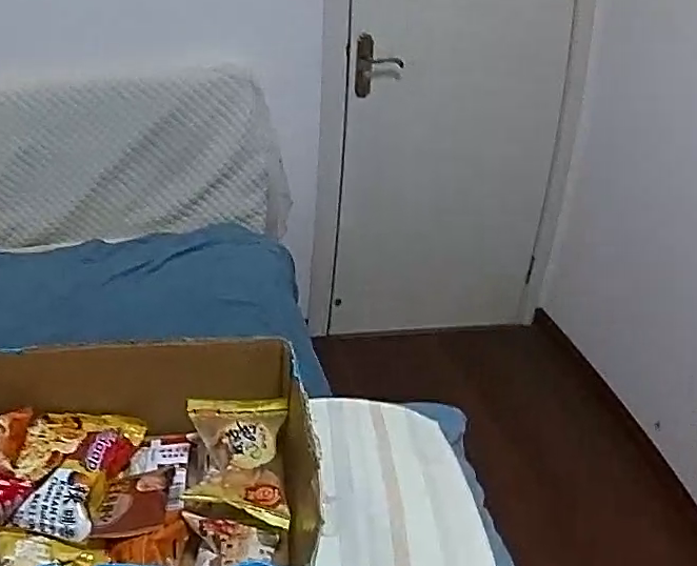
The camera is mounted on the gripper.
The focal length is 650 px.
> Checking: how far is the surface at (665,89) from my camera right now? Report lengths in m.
about 1.6 meters
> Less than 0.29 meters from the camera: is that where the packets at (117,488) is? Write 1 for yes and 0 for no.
0
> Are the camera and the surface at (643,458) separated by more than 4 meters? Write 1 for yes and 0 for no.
0
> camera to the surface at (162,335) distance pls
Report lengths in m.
about 1.3 meters
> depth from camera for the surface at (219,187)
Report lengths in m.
about 1.7 meters
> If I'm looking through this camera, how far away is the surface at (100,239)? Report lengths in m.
about 1.7 meters
